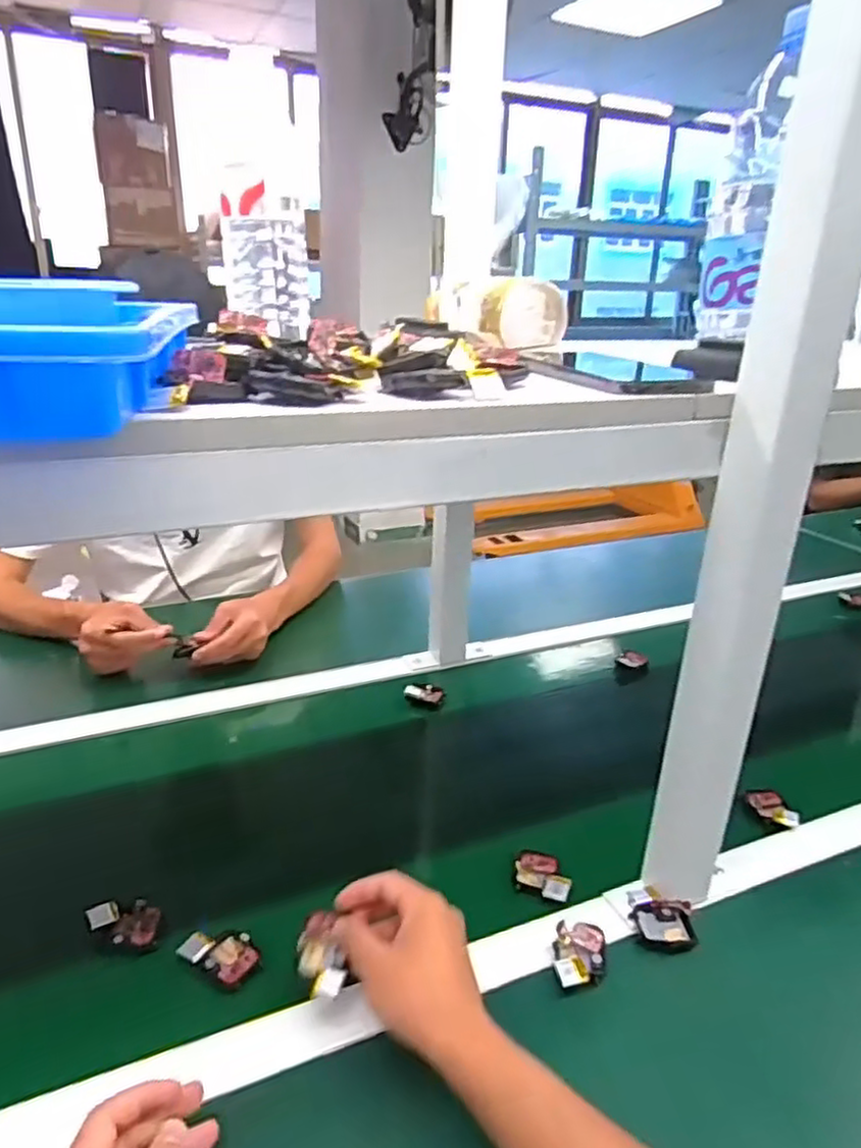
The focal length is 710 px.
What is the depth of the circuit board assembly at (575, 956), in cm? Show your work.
Endpoints: (577, 921), (577, 989)
Real size ≈ 5.2 cm
Apparent size = 989 − 921 = 68 px
Distance = focal length × real size ÷ apparent size = 710 × 5.2 ÷ 68 = 54.3 cm
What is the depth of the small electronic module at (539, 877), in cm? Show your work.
Endpoints: (513, 863), (572, 888)
Real size ≈ 5.6 cm
Apparent size = √((572 − 513)² + (888 − 863)²) = 64 px
Distance = focal length × real size ÷ apparent size = 710 × 5.6 ÷ 64 = 62.1 cm
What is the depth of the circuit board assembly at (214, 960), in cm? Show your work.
Endpoints: (175, 953), (260, 953)
Real size ≈ 6.5 cm
Apparent size = 260 − 175 = 85 px
Distance = focal length × real size ÷ apparent size = 710 × 6.5 ÷ 85 = 54.3 cm
